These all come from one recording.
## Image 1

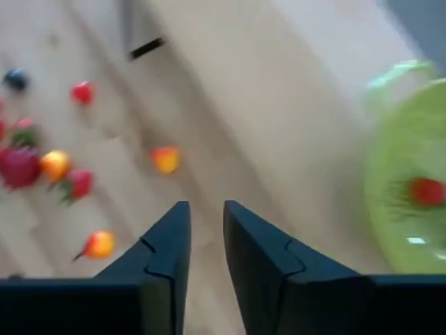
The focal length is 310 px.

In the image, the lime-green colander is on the right.
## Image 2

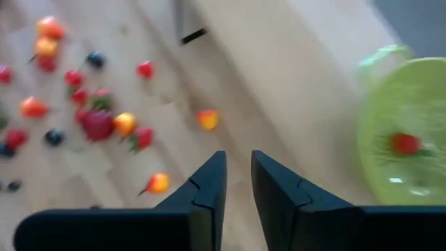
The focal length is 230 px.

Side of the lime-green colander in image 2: right.
